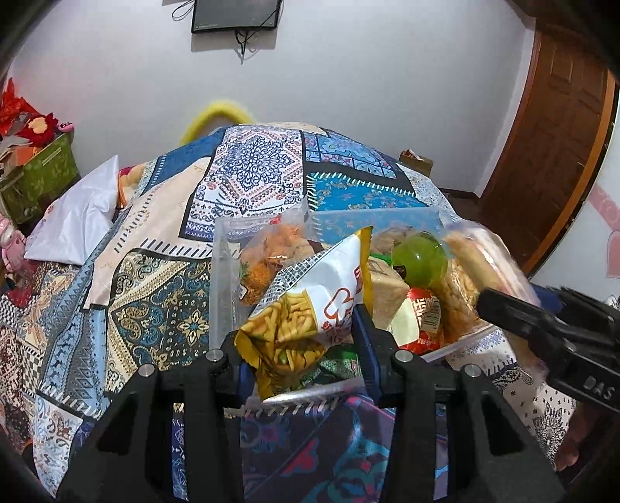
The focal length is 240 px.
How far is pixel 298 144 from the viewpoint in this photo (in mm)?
417

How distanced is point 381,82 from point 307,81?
0.423 m

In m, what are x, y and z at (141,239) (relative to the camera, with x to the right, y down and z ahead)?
(-0.214, -0.014, 0.246)

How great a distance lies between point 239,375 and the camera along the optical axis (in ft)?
0.233

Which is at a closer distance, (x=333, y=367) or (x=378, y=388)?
(x=378, y=388)

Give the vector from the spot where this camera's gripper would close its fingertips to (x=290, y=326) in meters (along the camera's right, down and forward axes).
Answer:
(-0.008, -0.004, -0.039)

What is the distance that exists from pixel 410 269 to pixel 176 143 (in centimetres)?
132.8

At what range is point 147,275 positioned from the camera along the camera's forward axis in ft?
0.765

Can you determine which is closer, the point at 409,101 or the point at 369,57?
the point at 369,57

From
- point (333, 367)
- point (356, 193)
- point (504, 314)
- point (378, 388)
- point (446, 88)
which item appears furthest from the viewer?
point (446, 88)

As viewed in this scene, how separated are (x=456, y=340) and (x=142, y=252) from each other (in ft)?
1.130

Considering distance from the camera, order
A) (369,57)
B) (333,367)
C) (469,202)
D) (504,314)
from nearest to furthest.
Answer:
(504,314) < (333,367) < (369,57) < (469,202)

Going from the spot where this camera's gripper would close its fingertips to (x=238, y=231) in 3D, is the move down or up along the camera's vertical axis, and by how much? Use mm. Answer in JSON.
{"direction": "up", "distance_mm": 51}

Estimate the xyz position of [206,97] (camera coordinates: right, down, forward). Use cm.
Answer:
(-52.0, -76.2, 92.8)

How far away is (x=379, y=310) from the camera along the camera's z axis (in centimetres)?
14.2

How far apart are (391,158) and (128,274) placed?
585 mm

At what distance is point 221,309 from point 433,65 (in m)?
1.609

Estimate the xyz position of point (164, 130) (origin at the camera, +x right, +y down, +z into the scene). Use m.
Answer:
(-0.773, -0.635, 0.974)

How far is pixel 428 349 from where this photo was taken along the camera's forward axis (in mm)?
167

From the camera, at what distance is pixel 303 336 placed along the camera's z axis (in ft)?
0.299

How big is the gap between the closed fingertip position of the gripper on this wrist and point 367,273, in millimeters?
41

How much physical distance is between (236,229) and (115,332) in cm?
16.8

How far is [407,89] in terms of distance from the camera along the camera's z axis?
42.52 inches

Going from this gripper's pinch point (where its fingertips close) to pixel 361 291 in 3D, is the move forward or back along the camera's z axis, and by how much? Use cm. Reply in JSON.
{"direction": "back", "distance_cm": 2.1}

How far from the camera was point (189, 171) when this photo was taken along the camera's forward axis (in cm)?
35.2

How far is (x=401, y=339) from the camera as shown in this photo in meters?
0.161

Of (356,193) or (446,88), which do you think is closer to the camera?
(356,193)
